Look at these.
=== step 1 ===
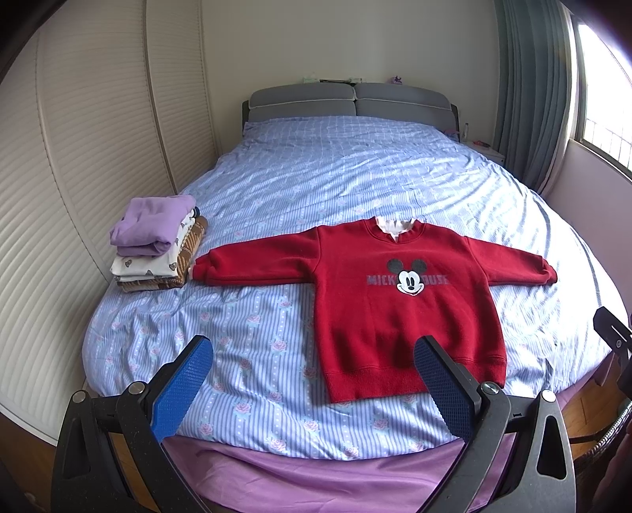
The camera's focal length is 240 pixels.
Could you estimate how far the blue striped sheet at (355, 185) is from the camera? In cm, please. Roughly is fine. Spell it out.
seventy-five centimetres
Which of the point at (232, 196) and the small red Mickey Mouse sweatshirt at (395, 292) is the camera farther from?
the point at (232, 196)
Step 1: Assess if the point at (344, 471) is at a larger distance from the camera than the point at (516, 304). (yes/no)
no
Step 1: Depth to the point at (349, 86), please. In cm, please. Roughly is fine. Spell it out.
one hundred sixty-two centimetres
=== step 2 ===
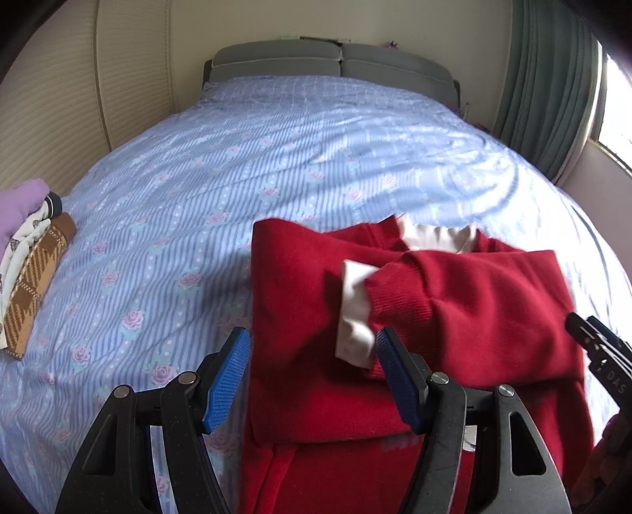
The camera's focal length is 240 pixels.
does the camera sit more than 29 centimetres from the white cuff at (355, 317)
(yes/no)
no
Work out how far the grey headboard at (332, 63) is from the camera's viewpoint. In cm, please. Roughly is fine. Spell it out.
one hundred eighteen centimetres
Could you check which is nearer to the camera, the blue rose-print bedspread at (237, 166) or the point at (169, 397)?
the point at (169, 397)
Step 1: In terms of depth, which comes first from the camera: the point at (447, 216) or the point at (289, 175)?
the point at (447, 216)
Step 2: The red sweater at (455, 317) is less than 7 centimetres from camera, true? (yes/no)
no
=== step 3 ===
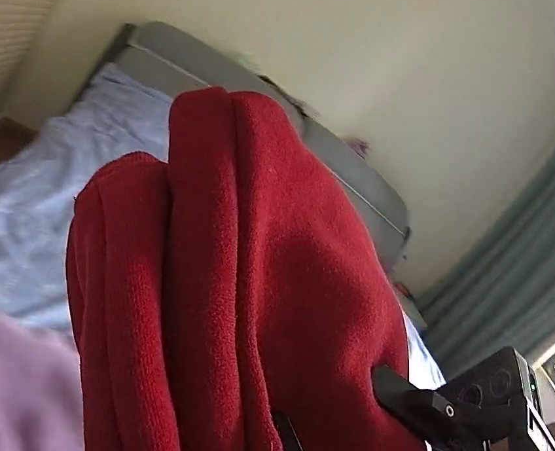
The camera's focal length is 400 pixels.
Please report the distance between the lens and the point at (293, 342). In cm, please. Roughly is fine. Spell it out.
twelve centimetres
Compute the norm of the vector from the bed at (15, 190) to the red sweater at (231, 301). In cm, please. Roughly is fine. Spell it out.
seventy-one centimetres
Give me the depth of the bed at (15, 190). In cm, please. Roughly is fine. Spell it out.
sixty-two centimetres
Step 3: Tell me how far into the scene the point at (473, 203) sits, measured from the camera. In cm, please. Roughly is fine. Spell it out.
two hundred sixty-nine centimetres
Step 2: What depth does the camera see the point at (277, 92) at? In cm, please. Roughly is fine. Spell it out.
ninety-three centimetres
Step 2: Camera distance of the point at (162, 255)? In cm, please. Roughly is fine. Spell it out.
twenty-one centimetres
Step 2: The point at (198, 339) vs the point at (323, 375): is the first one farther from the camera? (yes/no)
yes
